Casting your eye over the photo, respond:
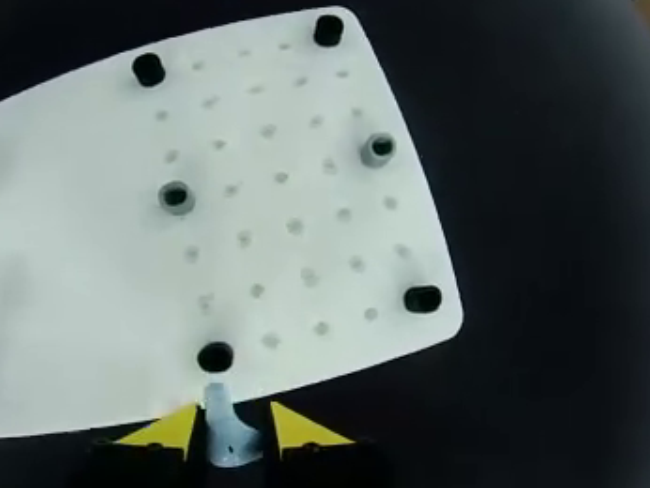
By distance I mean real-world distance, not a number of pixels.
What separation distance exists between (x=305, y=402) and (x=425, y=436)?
0.06 meters

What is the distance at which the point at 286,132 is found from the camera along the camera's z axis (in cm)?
15.5

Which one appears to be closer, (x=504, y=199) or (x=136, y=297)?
(x=136, y=297)

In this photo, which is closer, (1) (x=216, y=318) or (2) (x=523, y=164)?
(1) (x=216, y=318)

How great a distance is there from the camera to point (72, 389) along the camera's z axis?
0.13m

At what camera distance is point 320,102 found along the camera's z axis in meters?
0.16

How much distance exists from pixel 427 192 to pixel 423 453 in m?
0.11

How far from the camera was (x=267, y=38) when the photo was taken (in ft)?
0.52

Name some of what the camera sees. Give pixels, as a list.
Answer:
- small pale earbud (220, 442)

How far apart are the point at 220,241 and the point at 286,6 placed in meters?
0.12

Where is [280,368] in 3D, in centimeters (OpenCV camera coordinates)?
(-1.6, 4.7, 14.3)

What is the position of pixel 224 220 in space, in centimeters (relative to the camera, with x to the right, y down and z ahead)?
(-3.7, -0.9, 14.6)

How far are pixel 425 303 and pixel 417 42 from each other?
0.13 metres

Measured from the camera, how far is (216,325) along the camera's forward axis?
0.460ft

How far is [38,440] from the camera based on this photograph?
0.12 metres

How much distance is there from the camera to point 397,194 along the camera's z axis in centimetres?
15.9

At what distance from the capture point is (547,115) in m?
0.19

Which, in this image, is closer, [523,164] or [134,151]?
[134,151]
